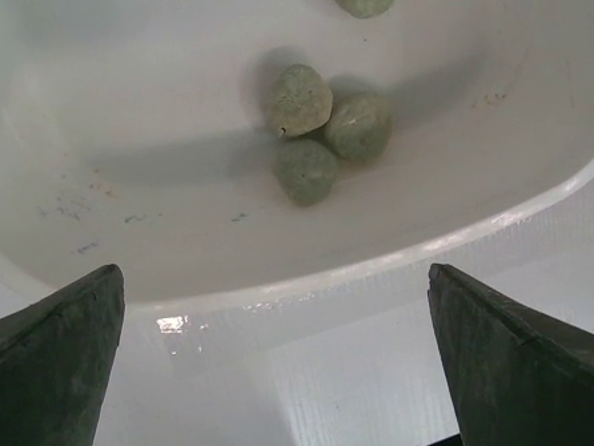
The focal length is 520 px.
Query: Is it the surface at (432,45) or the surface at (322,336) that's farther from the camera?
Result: the surface at (322,336)
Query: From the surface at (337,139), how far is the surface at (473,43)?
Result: 0.090 m
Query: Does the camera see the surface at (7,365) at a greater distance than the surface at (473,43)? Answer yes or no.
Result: no
